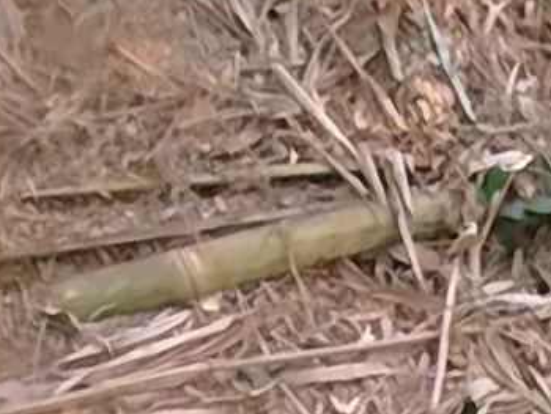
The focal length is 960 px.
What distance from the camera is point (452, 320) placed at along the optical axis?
3.807 feet

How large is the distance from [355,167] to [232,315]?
0.262m

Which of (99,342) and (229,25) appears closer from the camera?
(99,342)

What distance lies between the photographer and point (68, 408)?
1018 millimetres

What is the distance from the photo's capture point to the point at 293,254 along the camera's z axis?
1.209m

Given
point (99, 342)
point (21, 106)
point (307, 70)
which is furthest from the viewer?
point (307, 70)

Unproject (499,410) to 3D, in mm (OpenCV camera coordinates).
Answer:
(263, 239, 1110)

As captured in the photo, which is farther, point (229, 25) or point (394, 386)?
point (229, 25)

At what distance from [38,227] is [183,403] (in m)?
0.271

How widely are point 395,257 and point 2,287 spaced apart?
0.486 m

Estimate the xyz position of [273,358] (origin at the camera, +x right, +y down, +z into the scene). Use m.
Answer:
(-0.003, 0.177, 1.123)

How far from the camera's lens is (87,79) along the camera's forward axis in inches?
48.88

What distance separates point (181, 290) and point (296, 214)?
180 mm

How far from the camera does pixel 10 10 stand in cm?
132.3

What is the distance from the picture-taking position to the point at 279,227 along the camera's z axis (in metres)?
1.208

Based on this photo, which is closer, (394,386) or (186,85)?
(394,386)

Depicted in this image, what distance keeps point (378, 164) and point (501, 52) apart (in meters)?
0.339

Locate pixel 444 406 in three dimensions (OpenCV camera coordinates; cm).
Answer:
(19.6, 23.1, 109.6)

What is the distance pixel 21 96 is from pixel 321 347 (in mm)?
499

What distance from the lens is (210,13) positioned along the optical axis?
1.415 metres

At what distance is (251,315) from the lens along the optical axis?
3.794 ft

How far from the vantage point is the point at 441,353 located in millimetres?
1146

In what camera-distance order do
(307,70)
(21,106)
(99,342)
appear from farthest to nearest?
(307,70), (21,106), (99,342)
